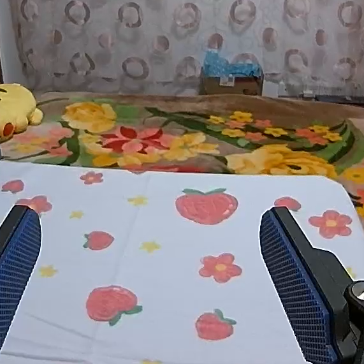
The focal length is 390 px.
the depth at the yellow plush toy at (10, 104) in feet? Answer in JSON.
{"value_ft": 4.1}
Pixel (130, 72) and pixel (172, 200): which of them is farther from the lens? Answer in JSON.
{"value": "pixel (130, 72)"}
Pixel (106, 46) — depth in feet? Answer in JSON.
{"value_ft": 7.2}
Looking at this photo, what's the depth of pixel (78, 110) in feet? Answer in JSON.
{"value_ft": 4.8}
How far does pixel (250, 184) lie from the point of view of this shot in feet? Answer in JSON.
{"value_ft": 1.8}
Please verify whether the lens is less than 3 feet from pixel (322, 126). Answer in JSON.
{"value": false}
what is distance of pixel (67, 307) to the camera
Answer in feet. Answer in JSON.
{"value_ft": 1.2}
